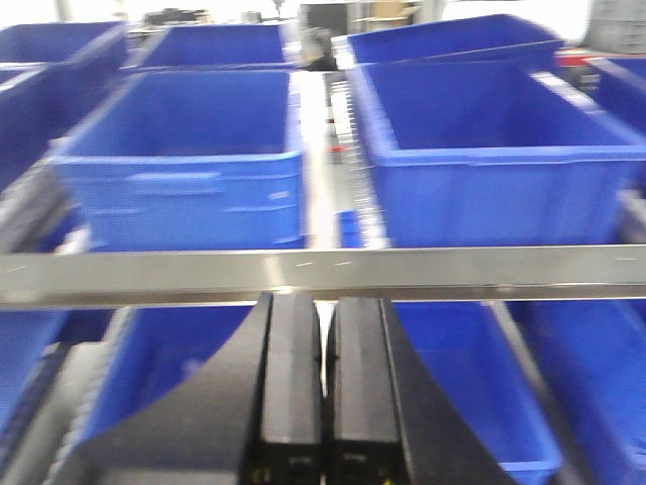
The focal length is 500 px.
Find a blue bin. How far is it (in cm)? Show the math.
Pixel: (194, 164)
Opposite edges: (55, 163), (301, 158)
Apparent size = √((301 - 55)² + (163 - 158)²) = 246 px
True size ≈ 31.8 cm
Distance from the camera = focal length × true size / apparent size = 500 × 31.8 / 246 = 64.6 cm
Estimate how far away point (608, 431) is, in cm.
92.9
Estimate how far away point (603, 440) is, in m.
0.941
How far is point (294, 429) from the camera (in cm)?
7.7
